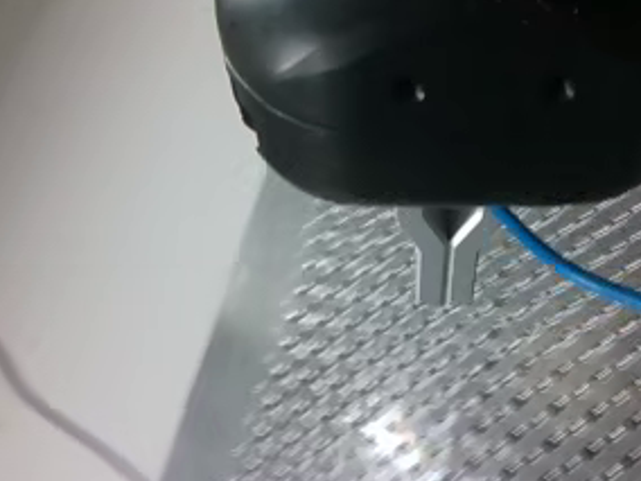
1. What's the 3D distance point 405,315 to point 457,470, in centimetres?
10.0 centimetres
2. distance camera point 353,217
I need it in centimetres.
47.1 centimetres
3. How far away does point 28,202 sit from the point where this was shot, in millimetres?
603 millimetres
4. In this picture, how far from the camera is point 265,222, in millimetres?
498 millimetres
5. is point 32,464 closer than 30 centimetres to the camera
no
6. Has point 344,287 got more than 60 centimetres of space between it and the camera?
no
